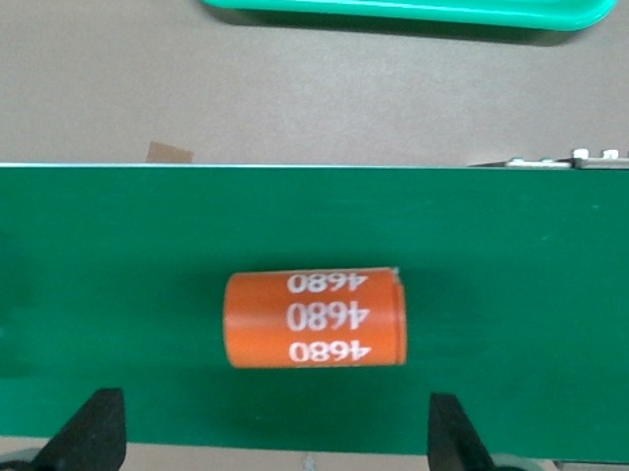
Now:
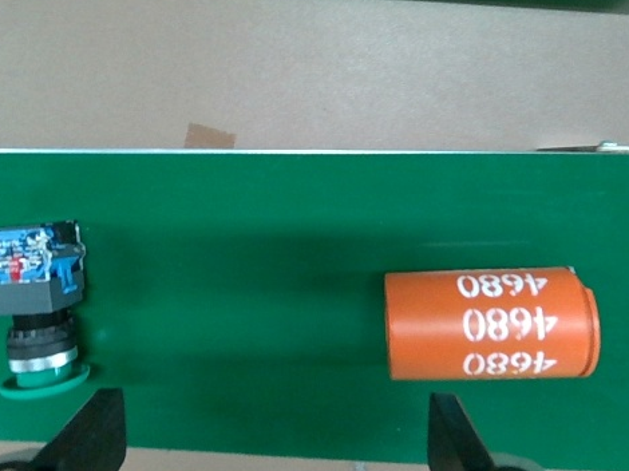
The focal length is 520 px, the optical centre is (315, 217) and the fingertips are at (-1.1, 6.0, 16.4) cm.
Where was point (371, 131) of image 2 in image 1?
[317, 150]
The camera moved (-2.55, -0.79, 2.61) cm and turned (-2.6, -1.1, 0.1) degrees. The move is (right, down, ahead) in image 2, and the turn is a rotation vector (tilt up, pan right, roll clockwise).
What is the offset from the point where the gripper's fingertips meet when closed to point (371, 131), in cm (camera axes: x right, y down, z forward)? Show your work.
In image 1: (317, 150)
Lens distortion: small
Corrected for the turn = (317, 150) rotated by (2.6, 1.1, -0.1) degrees = (327, 126)
Shift in x = 327 - 371 = -44 px
Pixels from centre = 327 - 315 = 12 px
Depth = (focal length * move right - pixels from centre * move ahead) / shift = (520 * (-2.55) - 12 * 2.61) / (-44) = (-1326 - 31.32) / (-44) = -1357.32 / (-44) = 30.8 cm
Right of the camera = (x - centre x) * depth / focal length = (371 - 315) * 30.8 / 520 = 3.3 cm
Down from the camera = (y - centre y) * depth / focal length = (131 - 217) * 30.8 / 520 = -5.1 cm
Offset = (right, down, depth) - fingertips = (3.3, -5.1, 30.8) - (-1.1, 6.0, 16.4) = (4.4, -11.1, 14.4) cm
Between the fingers? no
